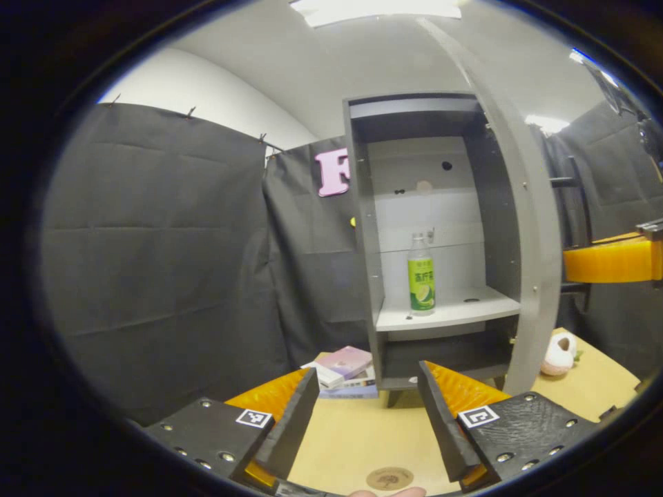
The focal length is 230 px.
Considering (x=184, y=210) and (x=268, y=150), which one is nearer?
(x=184, y=210)

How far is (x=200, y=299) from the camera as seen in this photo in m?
0.85

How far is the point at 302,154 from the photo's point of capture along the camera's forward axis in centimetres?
131.6

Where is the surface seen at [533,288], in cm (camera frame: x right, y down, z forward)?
(41.7, 9.5, 31.0)

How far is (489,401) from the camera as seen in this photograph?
0.06m

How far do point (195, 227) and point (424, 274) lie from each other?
0.96m

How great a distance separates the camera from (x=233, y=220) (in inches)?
42.83

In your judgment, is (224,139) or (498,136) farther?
(224,139)

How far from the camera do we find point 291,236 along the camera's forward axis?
1.21m

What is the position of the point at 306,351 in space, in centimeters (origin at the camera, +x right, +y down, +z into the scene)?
(-16.0, 67.1, 114.5)

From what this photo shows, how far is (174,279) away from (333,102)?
2.69 m

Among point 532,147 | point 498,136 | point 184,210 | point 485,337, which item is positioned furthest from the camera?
point 184,210

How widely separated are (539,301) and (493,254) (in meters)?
0.31

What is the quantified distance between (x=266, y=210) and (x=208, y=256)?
0.50 metres

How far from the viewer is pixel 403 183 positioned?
28.77 inches

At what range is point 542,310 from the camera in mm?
268

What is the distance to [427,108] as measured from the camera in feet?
1.45

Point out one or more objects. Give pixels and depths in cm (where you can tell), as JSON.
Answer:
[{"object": "counter", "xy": [349, 435]}, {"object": "small plush toy", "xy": [557, 353]}, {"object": "cabinet", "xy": [429, 228], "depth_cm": 70.6}]
